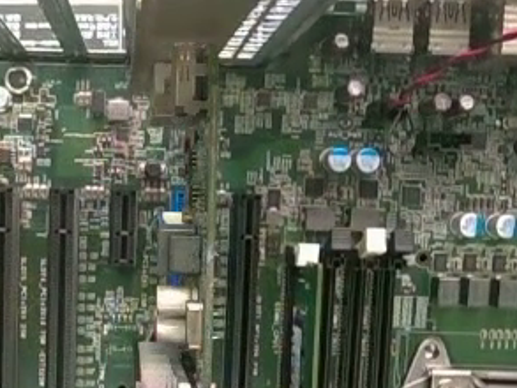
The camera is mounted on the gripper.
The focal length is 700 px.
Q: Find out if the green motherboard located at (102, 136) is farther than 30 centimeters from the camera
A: No
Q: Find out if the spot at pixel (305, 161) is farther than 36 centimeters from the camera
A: No
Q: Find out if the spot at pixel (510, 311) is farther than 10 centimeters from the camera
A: Yes
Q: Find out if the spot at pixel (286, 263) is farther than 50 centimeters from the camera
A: No
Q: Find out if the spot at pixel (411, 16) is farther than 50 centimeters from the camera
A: No
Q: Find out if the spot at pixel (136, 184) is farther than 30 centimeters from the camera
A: No
